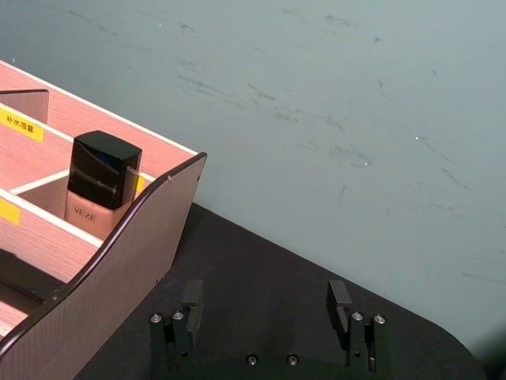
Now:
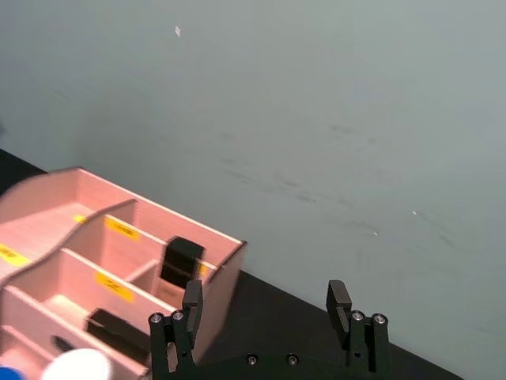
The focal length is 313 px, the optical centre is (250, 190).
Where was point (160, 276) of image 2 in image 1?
[69, 188]
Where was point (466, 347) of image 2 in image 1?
[448, 295]
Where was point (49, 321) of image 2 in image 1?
out of view
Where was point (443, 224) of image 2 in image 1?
[449, 153]
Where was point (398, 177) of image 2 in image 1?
[404, 91]
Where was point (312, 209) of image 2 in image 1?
[291, 130]
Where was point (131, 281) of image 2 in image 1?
[20, 194]
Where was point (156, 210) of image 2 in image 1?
[78, 106]
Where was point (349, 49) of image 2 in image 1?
out of view
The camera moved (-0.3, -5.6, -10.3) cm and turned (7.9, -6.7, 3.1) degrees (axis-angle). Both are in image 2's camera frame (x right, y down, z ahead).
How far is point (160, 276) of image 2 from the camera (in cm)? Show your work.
Same point in image 1: (69, 188)
Lens distortion: small
Corrected for the turn = (69, 188) rotated by (-7.9, 6.7, -3.1) degrees = (115, 239)
Disparity in x = 115 - 160 = -45 px
Pixels from centre = 115 - 250 = -135 px
Depth = (focal length * move right - pixels from centre * move ahead) / disparity = (313 * (-0.3) - (-135) * (-10.3)) / (-45) = (-93.9 - 1390.5) / (-45) = -1484.4 / (-45) = 33.0 cm
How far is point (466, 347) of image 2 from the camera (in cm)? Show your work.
Same point in image 1: (448, 295)
Lens distortion: small
Corrected for the turn = (448, 295) rotated by (-7.9, 6.7, -3.1) degrees = (526, 344)
Disparity in x = 526 - 466 = 60 px
Pixels from centre = 526 - 250 = 276 px
Depth = (focal length * move right - pixels from centre * move ahead) / disparity = (313 * (-0.3) - 276 * (-10.3)) / 60 = (-93.9 - (-2842.8)) / 60 = 2748.9 / 60 = 45.8 cm
